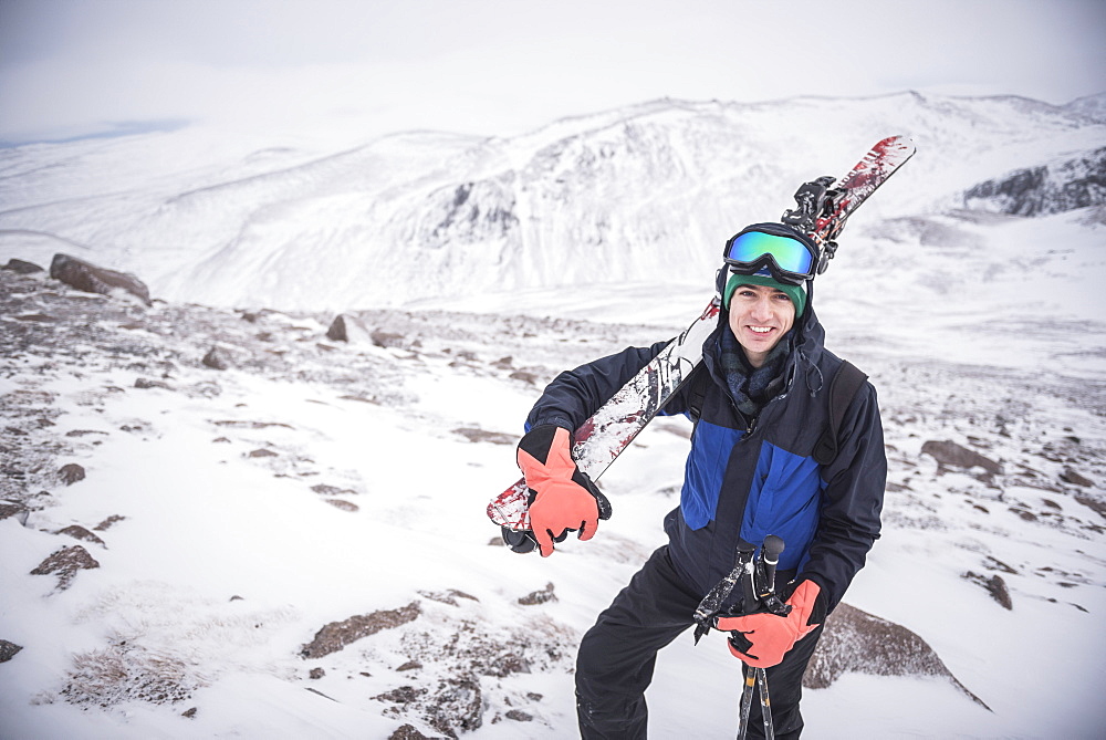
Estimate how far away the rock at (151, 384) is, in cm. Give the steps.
Endpoints: (133, 386), (171, 387)
Physical size ≈ 38.0 cm
Apparent size = √((171 - 133)² + (387 - 386)²) = 38 px
Focal length ≈ 550 px
Depth = focal length · physical size / apparent size = 550 · 38.0 / 38 = 550.0 cm
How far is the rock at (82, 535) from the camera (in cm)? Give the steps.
Endpoints: (56, 531), (104, 543)
Physical size ≈ 24.4 cm
Apparent size = √((104 - 56)² + (543 - 531)²) = 49 px
Depth = focal length · physical size / apparent size = 550 · 24.4 / 49 = 273.9 cm
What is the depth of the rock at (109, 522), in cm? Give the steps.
Endpoints: (95, 530), (121, 515)
Physical size ≈ 16.2 cm
Apparent size = √((121 - 95)² + (530 - 515)²) = 30 px
Depth = focal length · physical size / apparent size = 550 · 16.2 / 30 = 297.0 cm
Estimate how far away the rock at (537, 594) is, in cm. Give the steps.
Endpoints: (517, 601), (555, 592)
Physical size ≈ 21.3 cm
Apparent size = √((555 - 517)² + (601 - 592)²) = 39 px
Depth = focal length · physical size / apparent size = 550 · 21.3 / 39 = 300.4 cm
